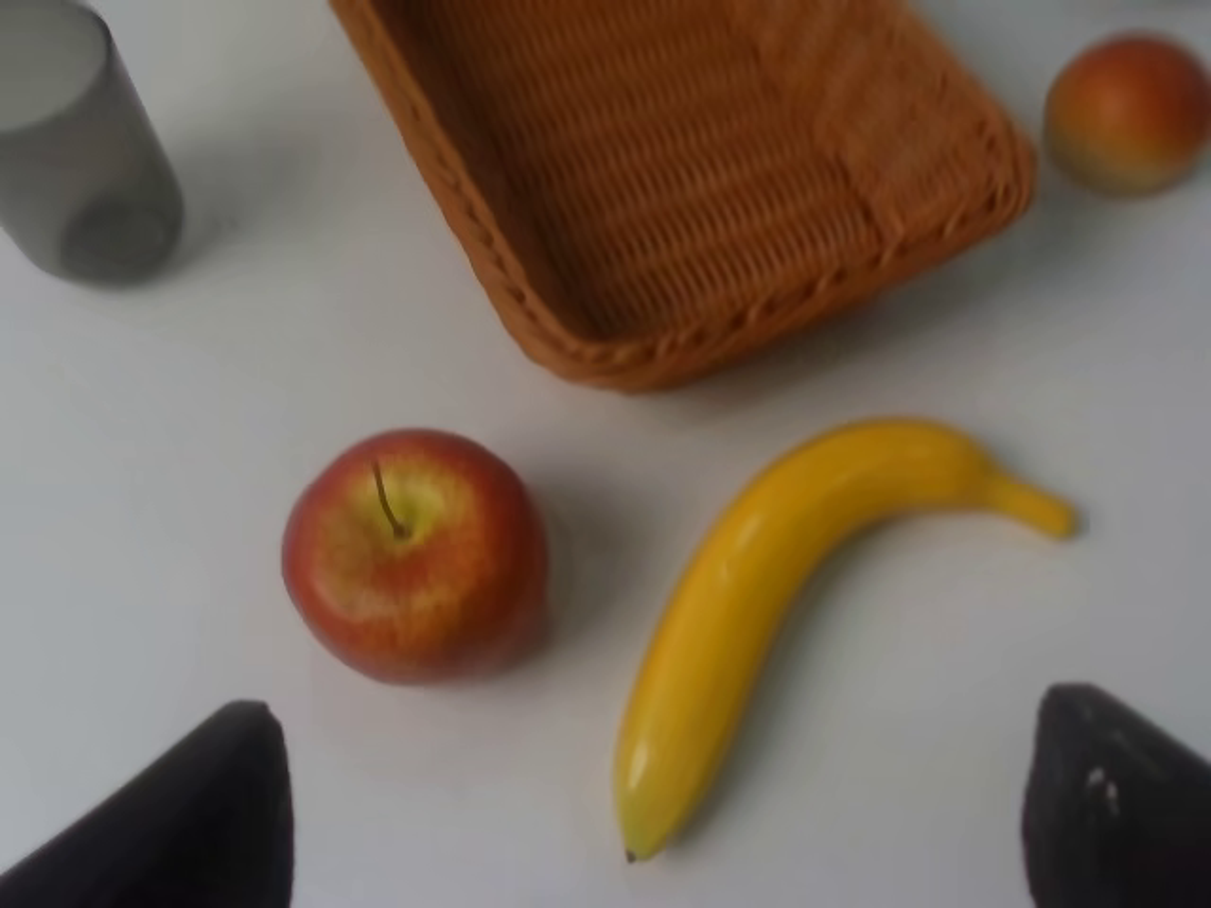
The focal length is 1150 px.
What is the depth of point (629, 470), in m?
0.445
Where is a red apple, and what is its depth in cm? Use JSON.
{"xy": [417, 553], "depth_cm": 35.5}
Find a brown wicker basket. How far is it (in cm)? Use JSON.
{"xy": [956, 140], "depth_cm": 45.3}
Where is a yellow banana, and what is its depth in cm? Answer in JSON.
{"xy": [780, 589], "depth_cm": 38.7}
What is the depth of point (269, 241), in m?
0.502
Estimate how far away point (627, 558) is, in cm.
42.7
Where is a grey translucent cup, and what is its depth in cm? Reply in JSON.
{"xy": [76, 140], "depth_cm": 40.6}
